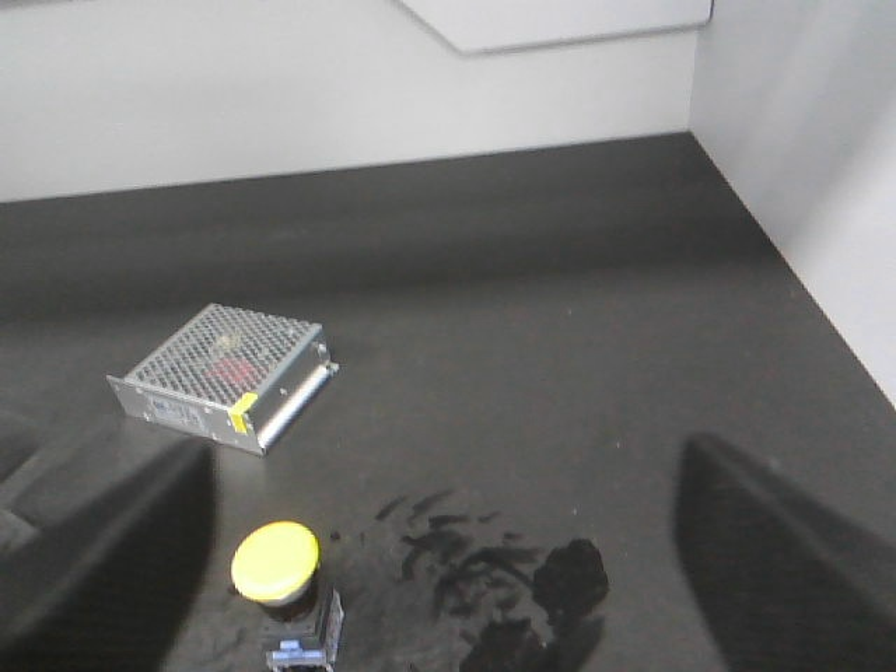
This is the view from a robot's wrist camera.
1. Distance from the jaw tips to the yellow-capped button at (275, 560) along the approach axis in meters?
around 0.152 metres
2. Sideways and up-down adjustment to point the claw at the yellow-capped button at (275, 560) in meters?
0.075 metres left / 0.145 metres down
